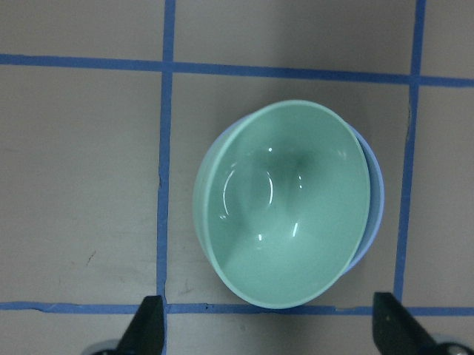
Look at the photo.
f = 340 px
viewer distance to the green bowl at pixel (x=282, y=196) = 334 mm.
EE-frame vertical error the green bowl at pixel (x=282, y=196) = 21 mm up.
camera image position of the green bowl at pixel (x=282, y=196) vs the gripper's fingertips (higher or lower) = Higher.
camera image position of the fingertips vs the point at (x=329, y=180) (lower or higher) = Lower.
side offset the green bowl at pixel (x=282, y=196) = 29 mm to the right.
